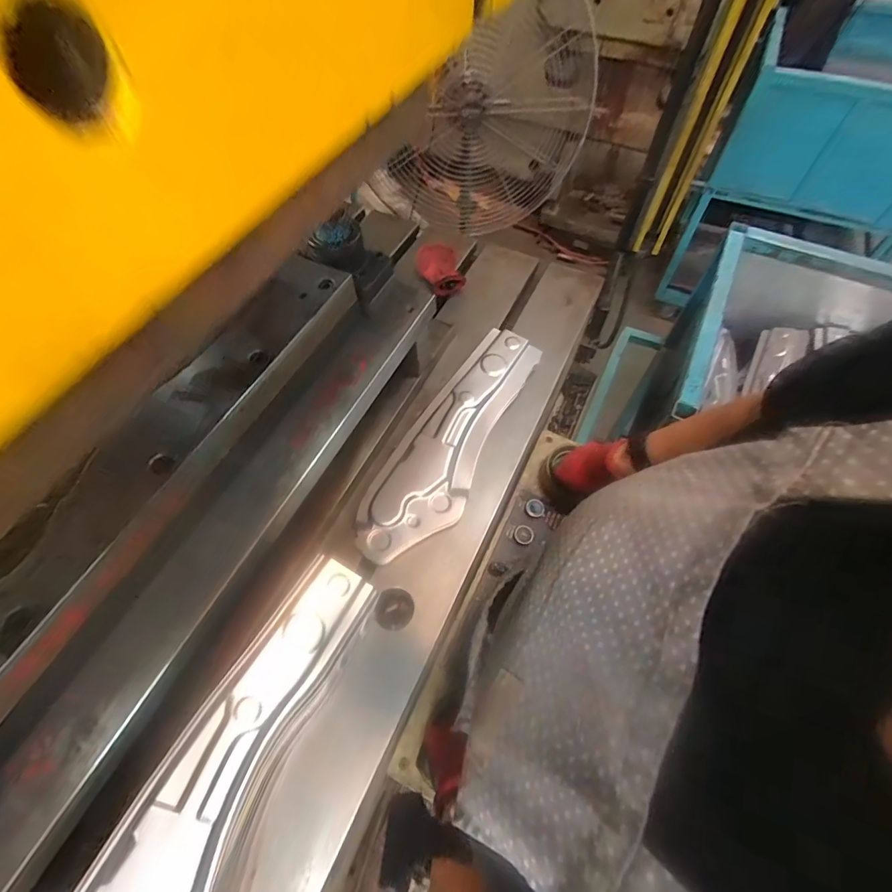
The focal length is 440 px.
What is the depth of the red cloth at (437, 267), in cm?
85.1
